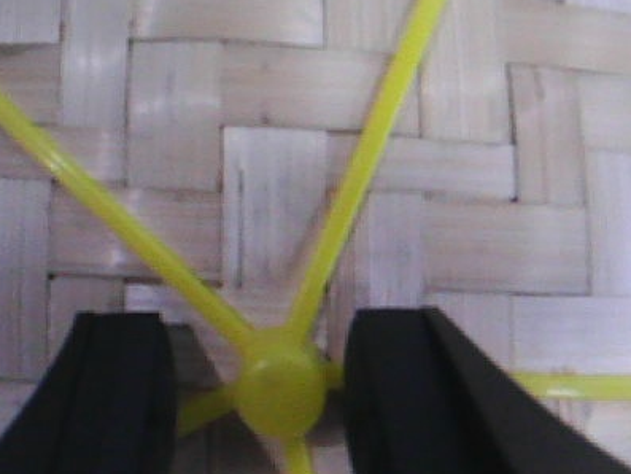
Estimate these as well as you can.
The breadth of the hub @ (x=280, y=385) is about 1.3cm.
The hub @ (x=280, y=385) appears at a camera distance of 11.4cm.
